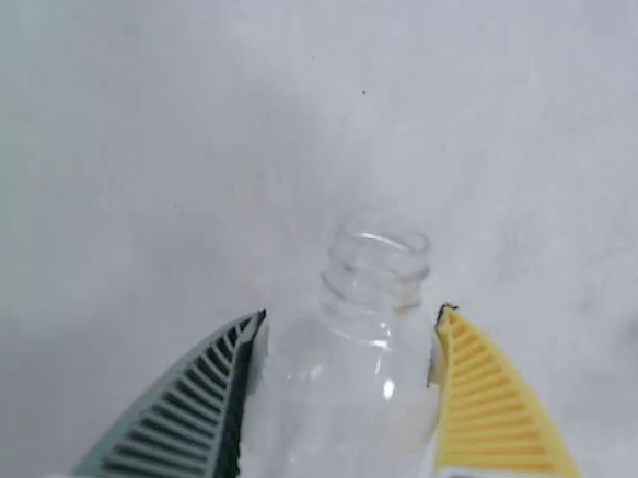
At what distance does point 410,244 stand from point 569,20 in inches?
3.36

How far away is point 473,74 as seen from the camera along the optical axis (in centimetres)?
15.4

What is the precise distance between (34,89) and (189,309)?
0.085 m

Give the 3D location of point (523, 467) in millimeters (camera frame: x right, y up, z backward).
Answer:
(36, -41, -88)

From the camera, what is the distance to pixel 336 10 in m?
0.156

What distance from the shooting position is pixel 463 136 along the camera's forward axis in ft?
0.502

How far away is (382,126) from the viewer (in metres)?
0.157

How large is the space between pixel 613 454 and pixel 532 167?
9.1cm

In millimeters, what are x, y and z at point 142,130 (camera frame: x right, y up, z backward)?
(-55, 34, -156)

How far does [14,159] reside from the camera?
6.16 inches

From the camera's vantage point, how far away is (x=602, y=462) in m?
0.148

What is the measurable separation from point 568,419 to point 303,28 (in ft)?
0.475

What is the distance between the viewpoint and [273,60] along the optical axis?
6.13 inches

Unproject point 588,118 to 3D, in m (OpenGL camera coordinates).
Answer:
(0.083, 0.037, -0.153)

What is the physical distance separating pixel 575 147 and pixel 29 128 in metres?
0.170

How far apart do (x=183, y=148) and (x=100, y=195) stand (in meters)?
0.030

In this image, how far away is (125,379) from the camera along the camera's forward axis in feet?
0.499

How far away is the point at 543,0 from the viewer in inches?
6.11
